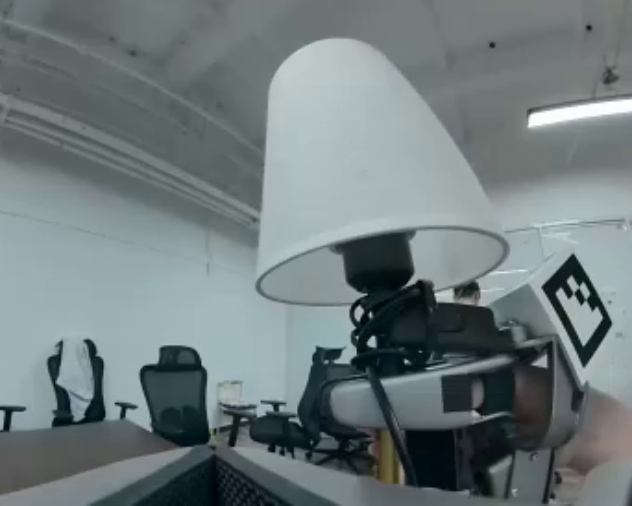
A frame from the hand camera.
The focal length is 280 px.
Q1. Can you measure the point at (172, 226) to the point at (180, 240) in m?
A1. 0.19

Q2. closer to camera: the point at (12, 228) or the point at (180, 240)?
A2. point at (12, 228)

Q3. How far off is the point at (10, 433) from whoever took this picture in m?
A3. 0.47

